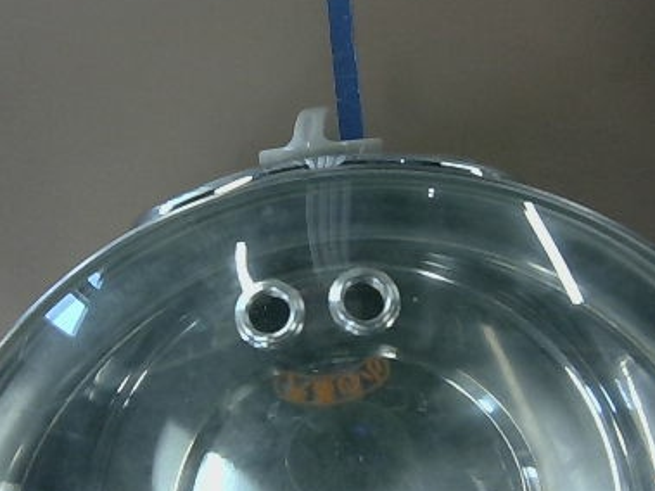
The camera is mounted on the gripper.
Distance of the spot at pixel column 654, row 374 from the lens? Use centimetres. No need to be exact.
21 cm
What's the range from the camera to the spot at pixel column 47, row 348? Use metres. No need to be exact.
0.20 m
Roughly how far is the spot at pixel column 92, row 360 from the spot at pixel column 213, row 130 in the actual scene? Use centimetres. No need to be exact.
14 cm
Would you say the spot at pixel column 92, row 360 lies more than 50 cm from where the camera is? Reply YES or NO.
NO
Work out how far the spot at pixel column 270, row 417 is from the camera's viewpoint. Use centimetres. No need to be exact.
24 cm
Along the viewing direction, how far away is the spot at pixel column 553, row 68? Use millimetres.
328 mm
